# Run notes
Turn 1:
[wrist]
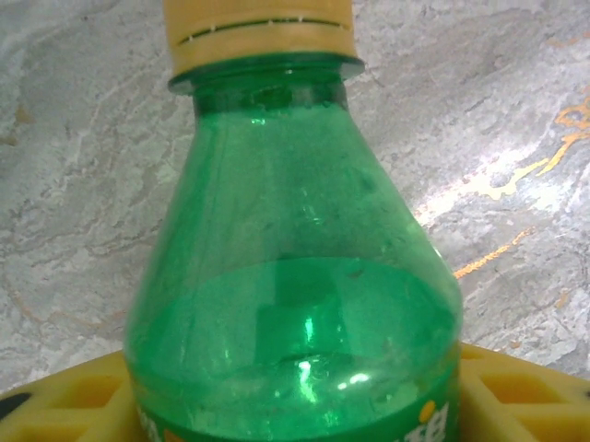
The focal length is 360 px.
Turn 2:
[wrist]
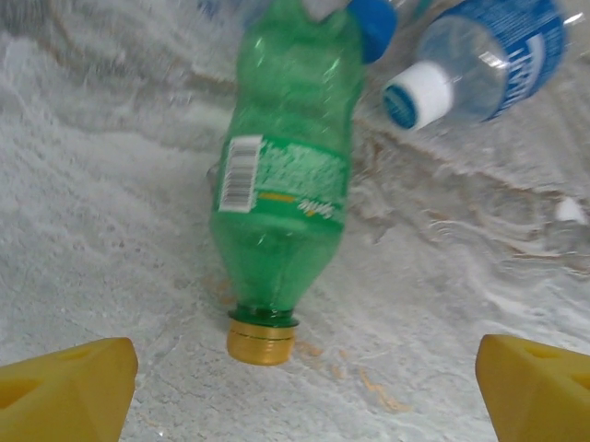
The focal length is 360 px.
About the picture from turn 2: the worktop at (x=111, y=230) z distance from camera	18.2 cm
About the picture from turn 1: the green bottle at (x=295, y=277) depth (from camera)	5.3 cm
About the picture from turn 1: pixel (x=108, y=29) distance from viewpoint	8.7 cm
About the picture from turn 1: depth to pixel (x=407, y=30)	8.8 cm
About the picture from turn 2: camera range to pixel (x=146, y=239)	18.4 cm
